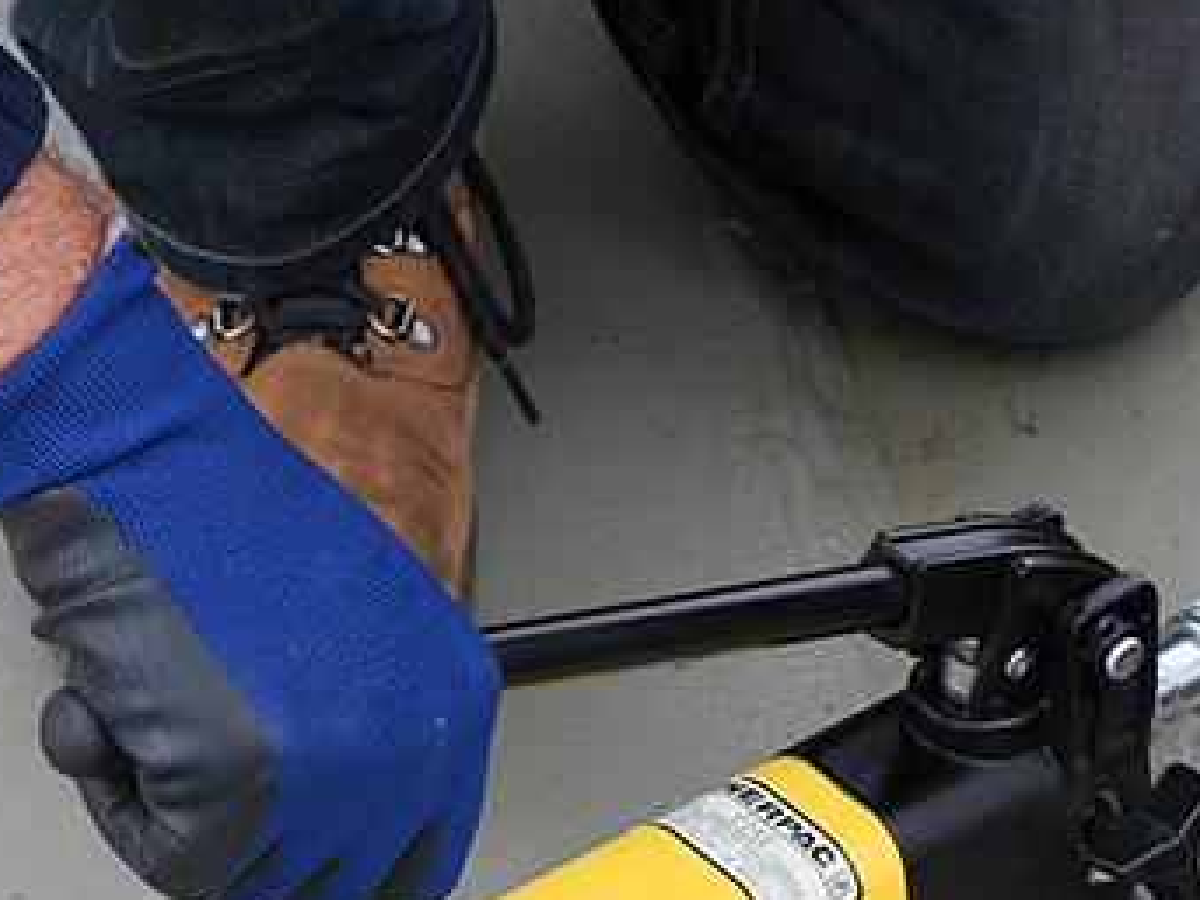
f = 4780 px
depth to the brown leather work boot ... 132 cm
distance between the blue work glove near x=222, y=628 and the brown leather work boot near x=386, y=365 ... 23 cm
the surface at x=1030, y=702 to the surface at x=1131, y=358 straight line ... 26 cm
distance camera to the blue work glove near x=222, y=628 ... 110 cm
the surface at x=785, y=810 distance from lens ... 117 cm
